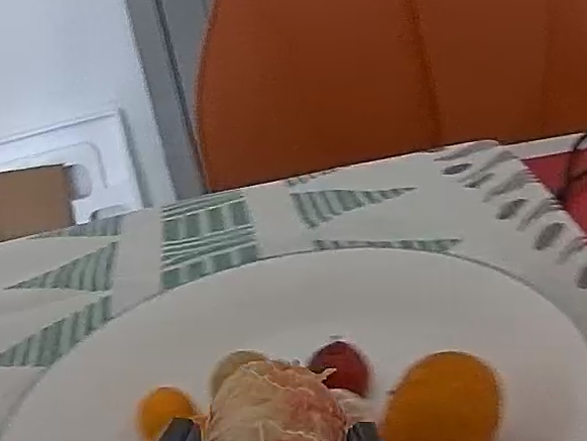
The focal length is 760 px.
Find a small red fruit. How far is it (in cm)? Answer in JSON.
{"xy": [343, 366], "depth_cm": 27.4}
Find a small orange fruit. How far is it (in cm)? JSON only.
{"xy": [444, 412], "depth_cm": 21.7}
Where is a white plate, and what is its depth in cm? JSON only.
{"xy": [404, 307], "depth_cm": 29.4}
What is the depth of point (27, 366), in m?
0.356
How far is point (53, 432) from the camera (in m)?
0.260
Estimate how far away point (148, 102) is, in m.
1.657
